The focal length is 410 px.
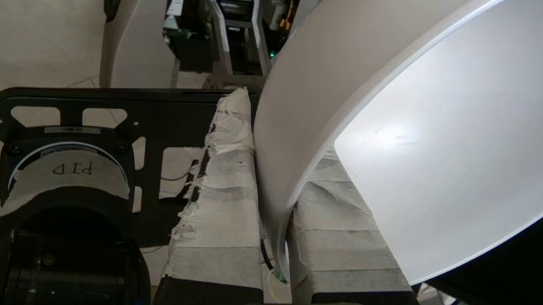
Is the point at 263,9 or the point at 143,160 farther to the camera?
the point at 263,9

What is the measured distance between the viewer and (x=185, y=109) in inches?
13.10

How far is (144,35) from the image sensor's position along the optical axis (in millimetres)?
877

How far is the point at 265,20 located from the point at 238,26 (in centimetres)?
14.4

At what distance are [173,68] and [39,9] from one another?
1.284 feet

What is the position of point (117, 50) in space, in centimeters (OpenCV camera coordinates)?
(-34.4, -23.0, 87.6)

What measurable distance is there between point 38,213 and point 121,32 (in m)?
0.692

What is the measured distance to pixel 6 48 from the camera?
1010 mm

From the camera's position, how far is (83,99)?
306 millimetres

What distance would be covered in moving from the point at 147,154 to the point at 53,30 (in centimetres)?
88.5

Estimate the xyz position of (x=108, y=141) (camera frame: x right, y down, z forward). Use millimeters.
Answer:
(-129, -9, 313)

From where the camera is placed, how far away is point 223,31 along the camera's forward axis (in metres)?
0.855

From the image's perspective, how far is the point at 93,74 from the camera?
1131 millimetres

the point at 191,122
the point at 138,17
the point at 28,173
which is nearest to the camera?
the point at 28,173

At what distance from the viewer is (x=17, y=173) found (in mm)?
284

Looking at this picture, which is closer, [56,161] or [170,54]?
[56,161]

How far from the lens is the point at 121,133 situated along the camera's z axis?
330 millimetres

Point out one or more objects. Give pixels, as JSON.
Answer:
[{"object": "dish", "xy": [428, 107]}]
